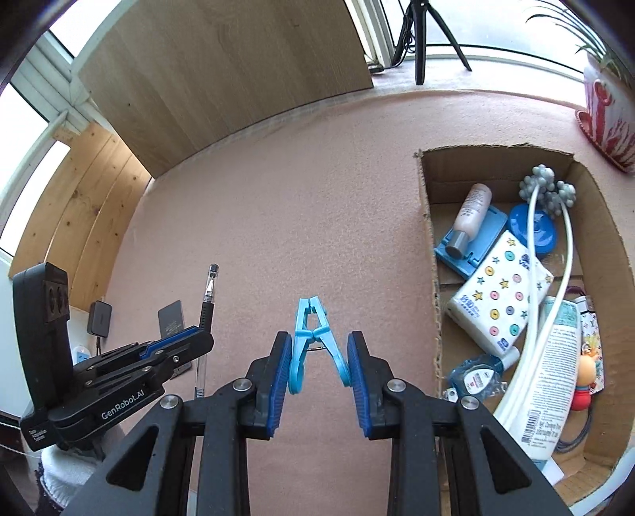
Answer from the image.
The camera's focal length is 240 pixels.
**Question:** Would you say the tissue pack near x=496, y=302 sits under 200 millimeters away from the camera? Reply YES or NO.
**Answer:** YES.

**Question:** For the point at x=294, y=237 and the small bottle near x=470, y=214, how much farther from the camera is the first in millimeters? Roughly is fine. Just the number.
**Answer:** 89

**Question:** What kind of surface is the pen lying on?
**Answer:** A plain pinkish-beige surface

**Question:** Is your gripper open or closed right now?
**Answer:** It's open

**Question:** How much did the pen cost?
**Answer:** I can't tell the pen's price from the photo.

**Question:** the depth at the cardboard box near x=429, y=238 in millimeters? Roughly is fine. Just the number.
**Answer:** 126

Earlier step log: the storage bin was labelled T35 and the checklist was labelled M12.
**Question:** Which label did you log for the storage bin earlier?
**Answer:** The storage bin was labelled T35.

**Question:** what depth is the light blue clothespin near x=312, y=337 at
[millimeters] Roughly is fine. Just the number.
**Answer:** 113

